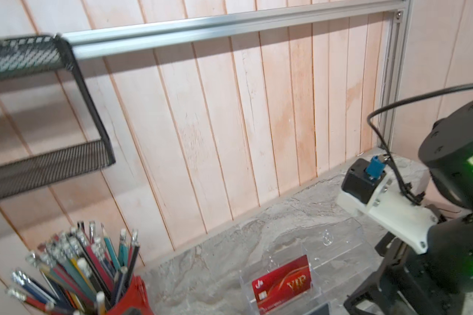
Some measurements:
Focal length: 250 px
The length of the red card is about 82 millimetres.
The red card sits 343 millimetres from the camera.
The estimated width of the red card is 46 millimetres.
